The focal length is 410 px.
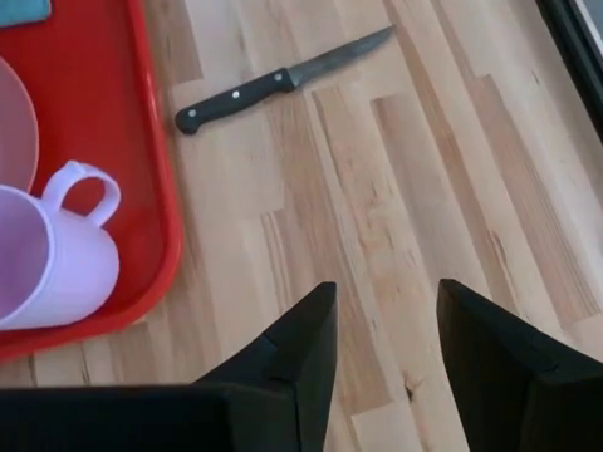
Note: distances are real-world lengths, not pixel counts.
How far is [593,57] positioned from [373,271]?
27.1 centimetres

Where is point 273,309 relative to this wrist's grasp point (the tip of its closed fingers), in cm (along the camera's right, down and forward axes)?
(-4.4, 4.6, 21.5)

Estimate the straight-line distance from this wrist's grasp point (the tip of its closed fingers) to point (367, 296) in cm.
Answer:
21.6

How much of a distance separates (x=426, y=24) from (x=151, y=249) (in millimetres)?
313

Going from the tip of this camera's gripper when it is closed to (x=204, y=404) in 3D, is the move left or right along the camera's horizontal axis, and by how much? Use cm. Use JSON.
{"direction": "left", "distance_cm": 3.1}

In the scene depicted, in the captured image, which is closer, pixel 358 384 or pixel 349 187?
pixel 358 384

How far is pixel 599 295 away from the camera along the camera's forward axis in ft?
0.985

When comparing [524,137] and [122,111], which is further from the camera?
[122,111]

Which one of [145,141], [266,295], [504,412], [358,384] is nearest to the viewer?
[504,412]

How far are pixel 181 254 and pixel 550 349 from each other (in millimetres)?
308

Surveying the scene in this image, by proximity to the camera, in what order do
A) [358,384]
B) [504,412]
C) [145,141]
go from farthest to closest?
[145,141] > [358,384] > [504,412]

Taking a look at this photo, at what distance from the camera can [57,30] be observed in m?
0.394

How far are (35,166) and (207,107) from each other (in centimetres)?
14.1

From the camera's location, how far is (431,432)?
291 millimetres

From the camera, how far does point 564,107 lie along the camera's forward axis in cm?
33.8

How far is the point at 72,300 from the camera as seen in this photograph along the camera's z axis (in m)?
0.280

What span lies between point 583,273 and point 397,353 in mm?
165

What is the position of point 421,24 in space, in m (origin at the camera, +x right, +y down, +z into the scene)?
(0.112, -0.187, 0.369)

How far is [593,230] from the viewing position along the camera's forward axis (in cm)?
31.2

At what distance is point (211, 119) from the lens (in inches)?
14.04

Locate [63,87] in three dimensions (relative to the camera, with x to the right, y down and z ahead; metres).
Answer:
(-0.206, -0.121, 0.380)

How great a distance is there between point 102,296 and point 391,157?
24.7 centimetres

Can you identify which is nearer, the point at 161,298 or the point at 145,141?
the point at 161,298

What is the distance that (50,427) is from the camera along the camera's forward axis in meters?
0.039

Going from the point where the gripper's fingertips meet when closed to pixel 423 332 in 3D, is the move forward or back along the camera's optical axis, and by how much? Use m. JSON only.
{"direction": "forward", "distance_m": 0.201}

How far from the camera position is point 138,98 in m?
0.369

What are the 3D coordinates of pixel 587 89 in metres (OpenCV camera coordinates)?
(0.252, -0.121, 0.334)
